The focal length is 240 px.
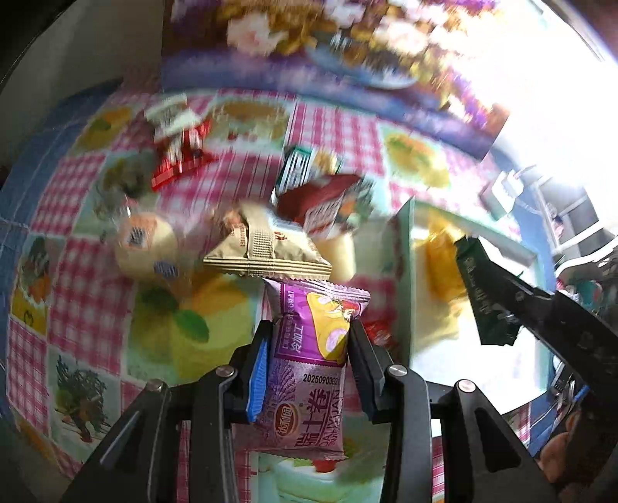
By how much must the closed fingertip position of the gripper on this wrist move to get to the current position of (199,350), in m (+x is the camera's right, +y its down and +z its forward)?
(-0.087, 0.034, 0.038)

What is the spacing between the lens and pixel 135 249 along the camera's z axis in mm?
142

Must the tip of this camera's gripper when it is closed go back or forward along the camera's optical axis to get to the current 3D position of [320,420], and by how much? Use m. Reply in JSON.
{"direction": "back", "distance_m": 0.041}

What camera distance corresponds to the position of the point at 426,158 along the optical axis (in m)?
0.295

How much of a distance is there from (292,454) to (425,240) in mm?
235

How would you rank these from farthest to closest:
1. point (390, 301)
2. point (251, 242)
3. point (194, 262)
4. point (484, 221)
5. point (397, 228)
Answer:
point (484, 221), point (397, 228), point (390, 301), point (194, 262), point (251, 242)

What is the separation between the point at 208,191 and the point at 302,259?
15.3 centimetres

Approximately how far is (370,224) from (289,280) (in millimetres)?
145

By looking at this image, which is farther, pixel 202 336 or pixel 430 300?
pixel 430 300

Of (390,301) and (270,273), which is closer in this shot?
(270,273)

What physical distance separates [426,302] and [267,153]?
0.764 ft

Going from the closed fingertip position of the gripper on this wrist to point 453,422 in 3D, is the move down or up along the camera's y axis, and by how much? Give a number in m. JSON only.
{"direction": "down", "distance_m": 0.017}

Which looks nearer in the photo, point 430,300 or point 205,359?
point 205,359

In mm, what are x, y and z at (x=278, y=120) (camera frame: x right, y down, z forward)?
(-37, -185, 262)

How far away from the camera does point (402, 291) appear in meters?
0.202

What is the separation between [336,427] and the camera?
91 mm

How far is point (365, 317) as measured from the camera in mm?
202

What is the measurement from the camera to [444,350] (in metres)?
0.203

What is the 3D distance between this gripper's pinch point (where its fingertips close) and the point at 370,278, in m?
0.106

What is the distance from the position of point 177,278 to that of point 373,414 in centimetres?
15.5

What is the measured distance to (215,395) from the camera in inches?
2.45

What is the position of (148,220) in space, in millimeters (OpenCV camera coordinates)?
(-122, -34, 150)

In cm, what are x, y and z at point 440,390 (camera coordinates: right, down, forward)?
(4.8, 4.6, 6.7)

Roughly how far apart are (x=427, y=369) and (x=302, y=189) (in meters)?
0.198

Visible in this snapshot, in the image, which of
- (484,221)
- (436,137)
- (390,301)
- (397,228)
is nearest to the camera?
(390,301)

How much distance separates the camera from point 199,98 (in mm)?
259

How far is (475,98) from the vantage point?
23.8cm
